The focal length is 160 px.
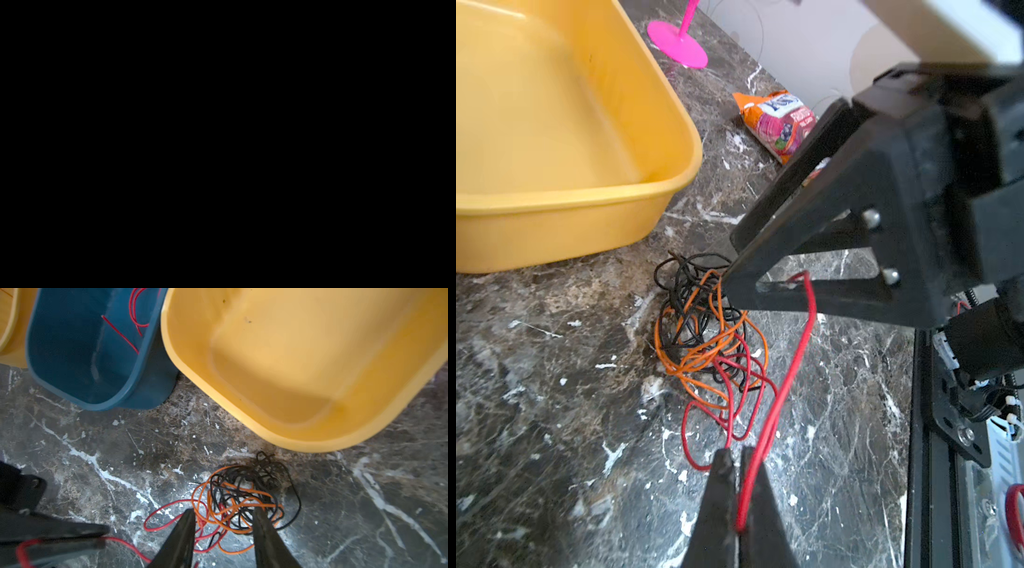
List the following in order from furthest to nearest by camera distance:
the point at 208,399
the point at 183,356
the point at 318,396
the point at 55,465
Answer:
the point at 55,465 > the point at 208,399 > the point at 318,396 > the point at 183,356

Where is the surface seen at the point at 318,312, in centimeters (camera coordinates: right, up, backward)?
(8.7, 9.8, -14.3)

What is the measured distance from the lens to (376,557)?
0.411 feet

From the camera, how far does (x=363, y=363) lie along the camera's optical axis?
0.129 m

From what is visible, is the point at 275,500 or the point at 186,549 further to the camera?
the point at 275,500

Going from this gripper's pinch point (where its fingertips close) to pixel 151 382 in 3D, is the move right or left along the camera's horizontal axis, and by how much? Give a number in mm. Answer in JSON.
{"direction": "left", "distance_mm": 65}

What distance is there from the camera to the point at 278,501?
0.148 m

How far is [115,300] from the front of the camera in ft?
0.704

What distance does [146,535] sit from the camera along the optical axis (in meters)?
0.188

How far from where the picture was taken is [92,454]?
22.0 centimetres

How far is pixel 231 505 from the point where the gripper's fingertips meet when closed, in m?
0.050

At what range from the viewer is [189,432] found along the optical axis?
0.178 m

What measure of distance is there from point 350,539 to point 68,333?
35.8 centimetres

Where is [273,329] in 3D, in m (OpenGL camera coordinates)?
(0.048, 0.090, -0.155)

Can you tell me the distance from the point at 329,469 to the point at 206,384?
4.96 inches

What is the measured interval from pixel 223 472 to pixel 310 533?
93 millimetres

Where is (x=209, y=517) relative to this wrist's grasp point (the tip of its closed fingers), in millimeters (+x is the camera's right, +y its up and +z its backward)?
(-14, -38, -70)

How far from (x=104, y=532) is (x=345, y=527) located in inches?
7.28

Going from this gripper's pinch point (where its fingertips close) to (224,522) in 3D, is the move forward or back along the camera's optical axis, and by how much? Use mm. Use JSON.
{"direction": "forward", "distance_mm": 42}

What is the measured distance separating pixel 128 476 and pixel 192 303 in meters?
0.195

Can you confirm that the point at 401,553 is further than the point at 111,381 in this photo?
No

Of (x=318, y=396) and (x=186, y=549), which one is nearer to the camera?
(x=186, y=549)

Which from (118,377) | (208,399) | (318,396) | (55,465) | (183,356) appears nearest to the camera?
(183,356)

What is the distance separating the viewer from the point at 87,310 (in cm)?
19.8

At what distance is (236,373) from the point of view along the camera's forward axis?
0.162 m

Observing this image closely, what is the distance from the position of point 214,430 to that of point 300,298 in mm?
147

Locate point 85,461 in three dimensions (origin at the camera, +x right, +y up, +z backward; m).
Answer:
(-0.197, -0.047, -0.223)
